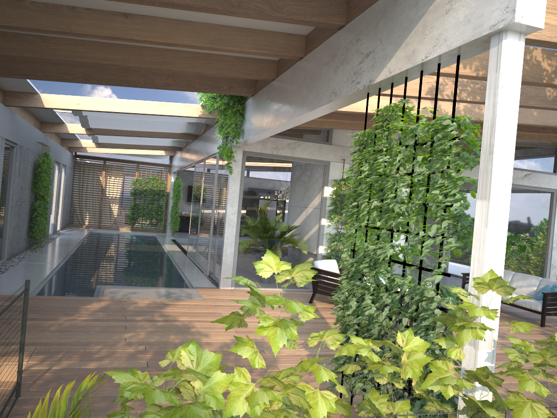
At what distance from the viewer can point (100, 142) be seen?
1685cm

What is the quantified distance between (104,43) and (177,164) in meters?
13.4

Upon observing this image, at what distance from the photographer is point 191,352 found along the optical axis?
1550 millimetres

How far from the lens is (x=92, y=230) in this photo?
20.2 metres

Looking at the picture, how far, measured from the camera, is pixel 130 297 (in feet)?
25.3

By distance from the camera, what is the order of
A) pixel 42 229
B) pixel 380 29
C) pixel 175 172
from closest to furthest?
1. pixel 380 29
2. pixel 42 229
3. pixel 175 172

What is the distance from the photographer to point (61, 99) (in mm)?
9385

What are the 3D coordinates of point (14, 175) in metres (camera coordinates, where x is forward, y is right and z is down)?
(10.16, -5.55, -0.70)

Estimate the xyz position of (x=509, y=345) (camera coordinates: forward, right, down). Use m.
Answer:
(6.74, 3.24, 1.91)

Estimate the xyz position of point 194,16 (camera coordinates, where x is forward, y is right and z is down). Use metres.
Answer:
(5.11, -0.89, -2.04)

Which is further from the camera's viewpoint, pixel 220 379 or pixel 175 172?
pixel 175 172

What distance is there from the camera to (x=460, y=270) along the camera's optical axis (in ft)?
35.5

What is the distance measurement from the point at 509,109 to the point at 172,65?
15.5ft

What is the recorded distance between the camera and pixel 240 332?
6.19m

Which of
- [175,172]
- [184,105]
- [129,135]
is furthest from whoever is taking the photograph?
[175,172]

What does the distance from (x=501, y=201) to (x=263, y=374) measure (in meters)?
3.02

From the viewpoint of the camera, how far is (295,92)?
578 centimetres

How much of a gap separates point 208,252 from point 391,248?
7.72 meters

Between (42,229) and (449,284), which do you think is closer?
(449,284)

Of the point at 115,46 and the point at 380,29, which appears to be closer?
the point at 380,29

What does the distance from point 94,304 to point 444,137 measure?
5.69 meters

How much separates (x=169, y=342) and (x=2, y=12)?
381 centimetres

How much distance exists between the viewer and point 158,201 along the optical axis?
21721 mm
